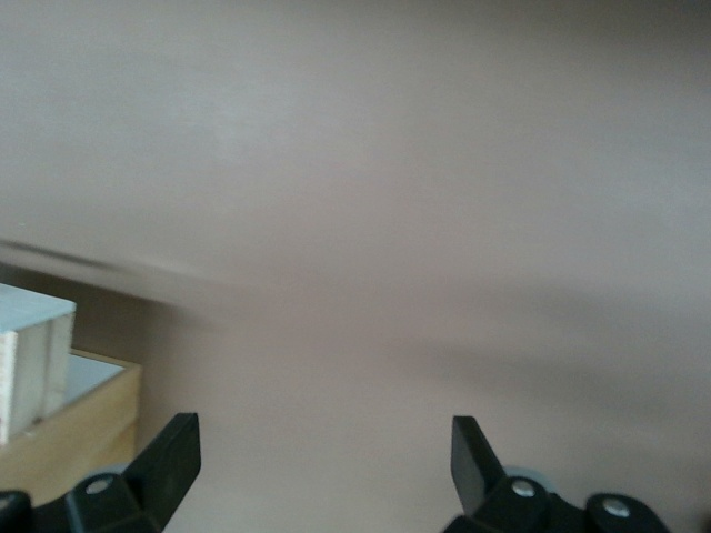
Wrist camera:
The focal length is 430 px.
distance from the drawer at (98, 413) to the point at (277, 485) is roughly 0.232 m
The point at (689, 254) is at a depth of 0.440 m.
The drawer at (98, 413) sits 0.472 m from the camera.
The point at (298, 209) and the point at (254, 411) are 0.257 m apart.
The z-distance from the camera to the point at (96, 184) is 0.500 m.
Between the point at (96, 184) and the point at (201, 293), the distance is 0.177 m.
